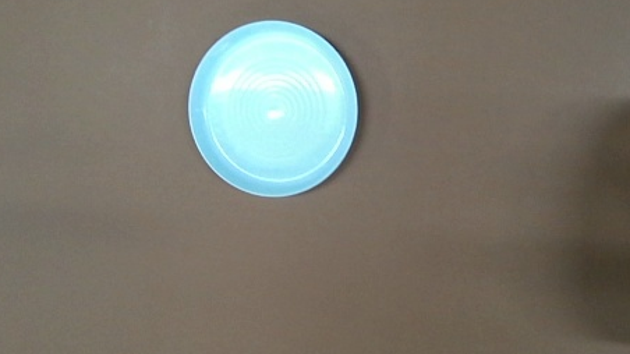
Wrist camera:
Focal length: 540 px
To pick up the empty light blue plate at [273, 108], how wide is it across? (Unit: centimeters)

18.6

Tell me how far into the scene the empty light blue plate at [273, 108] sits, measured from the camera. (Unit: centimeters)

58.4

